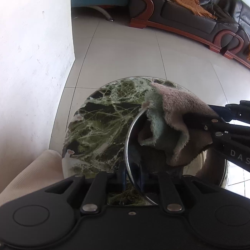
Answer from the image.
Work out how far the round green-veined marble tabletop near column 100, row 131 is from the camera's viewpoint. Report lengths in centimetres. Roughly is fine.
about 21 cm
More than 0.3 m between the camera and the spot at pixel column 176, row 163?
no
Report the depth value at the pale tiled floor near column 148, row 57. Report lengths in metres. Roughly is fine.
about 1.06 m
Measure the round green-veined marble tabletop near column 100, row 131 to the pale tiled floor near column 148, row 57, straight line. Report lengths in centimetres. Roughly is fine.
about 105 cm
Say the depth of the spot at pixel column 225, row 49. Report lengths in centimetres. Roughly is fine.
about 132 cm
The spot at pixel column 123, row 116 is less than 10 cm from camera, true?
no
